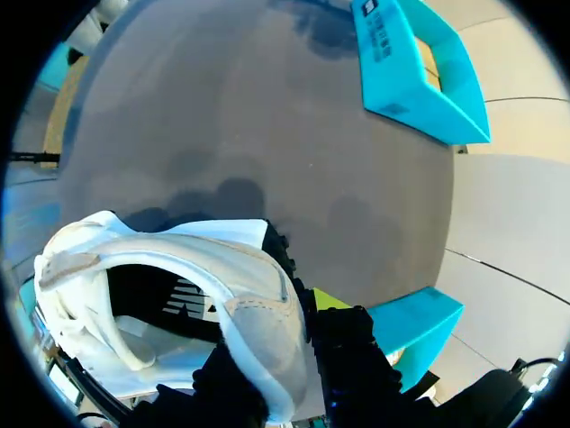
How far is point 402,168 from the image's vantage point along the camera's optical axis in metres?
0.32

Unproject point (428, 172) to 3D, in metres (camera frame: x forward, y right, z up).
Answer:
(0.335, 0.323, 0.098)

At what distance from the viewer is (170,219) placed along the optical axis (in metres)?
0.25

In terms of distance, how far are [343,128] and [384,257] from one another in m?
0.26

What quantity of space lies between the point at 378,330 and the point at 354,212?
237 mm

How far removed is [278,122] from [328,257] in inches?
9.10

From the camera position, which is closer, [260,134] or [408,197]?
[260,134]

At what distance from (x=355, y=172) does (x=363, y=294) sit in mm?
245

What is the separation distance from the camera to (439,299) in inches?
12.89

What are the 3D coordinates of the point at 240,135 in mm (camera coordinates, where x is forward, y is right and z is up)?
(250, -64, 111)

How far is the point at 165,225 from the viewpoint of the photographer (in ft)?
0.81

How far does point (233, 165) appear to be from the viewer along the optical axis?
255 mm

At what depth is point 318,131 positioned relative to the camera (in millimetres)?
271

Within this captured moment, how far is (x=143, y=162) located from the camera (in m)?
0.22

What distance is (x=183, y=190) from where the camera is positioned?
0.24m

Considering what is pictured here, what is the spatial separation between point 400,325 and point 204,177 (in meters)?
0.44

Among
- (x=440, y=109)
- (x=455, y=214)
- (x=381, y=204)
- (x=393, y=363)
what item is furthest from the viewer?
(x=393, y=363)

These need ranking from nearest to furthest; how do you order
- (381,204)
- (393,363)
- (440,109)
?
(440,109) → (381,204) → (393,363)

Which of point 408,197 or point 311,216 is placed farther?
point 408,197

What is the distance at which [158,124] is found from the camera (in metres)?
0.22

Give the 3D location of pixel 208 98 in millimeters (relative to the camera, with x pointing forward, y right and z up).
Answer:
(229, -117, 171)

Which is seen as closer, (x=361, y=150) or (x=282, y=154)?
(x=282, y=154)

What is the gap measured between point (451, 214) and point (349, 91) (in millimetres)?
431
